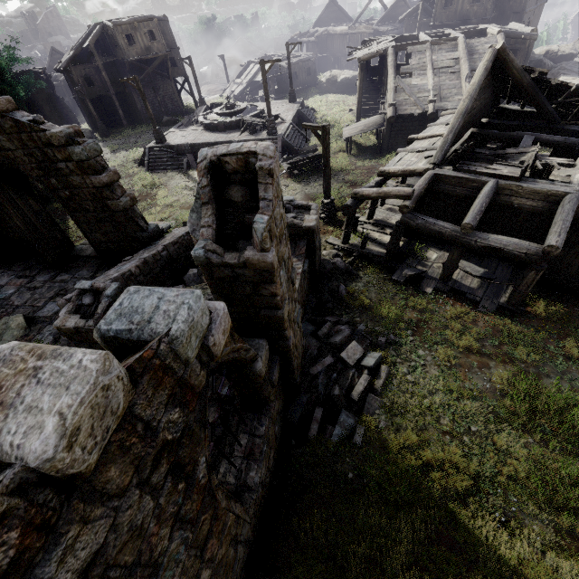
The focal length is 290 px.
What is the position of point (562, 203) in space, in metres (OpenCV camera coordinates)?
(8.55, -2.71, 9.08)

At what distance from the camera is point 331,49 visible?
44.6 m

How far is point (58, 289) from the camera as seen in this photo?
11523 millimetres

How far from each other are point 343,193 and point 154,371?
17751 mm

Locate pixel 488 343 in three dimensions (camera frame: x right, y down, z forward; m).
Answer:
(6.19, 1.67, 8.98)

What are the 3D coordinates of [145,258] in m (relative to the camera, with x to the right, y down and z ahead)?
(-4.96, -1.07, 9.95)

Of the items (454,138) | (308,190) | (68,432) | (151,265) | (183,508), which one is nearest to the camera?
(68,432)

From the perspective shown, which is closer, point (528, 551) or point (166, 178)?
point (528, 551)

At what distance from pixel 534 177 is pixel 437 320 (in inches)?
249

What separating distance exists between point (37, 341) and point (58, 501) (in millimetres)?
10760

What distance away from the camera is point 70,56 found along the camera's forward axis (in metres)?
31.2

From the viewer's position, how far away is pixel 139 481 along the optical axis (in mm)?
2182

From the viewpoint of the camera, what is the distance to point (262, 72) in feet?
66.7

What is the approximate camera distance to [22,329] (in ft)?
32.5

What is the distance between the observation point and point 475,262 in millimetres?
11836

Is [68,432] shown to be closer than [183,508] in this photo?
Yes

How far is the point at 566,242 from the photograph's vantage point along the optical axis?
9.93 metres

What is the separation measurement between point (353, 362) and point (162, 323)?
21.9 feet

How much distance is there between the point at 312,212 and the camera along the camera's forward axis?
9.94 metres

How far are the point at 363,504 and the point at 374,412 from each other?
2159 millimetres

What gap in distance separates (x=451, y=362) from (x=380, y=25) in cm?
4802

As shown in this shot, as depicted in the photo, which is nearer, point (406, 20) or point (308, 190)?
point (308, 190)

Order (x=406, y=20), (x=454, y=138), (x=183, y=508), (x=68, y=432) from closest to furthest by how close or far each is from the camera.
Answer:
(x=68, y=432) < (x=183, y=508) < (x=454, y=138) < (x=406, y=20)
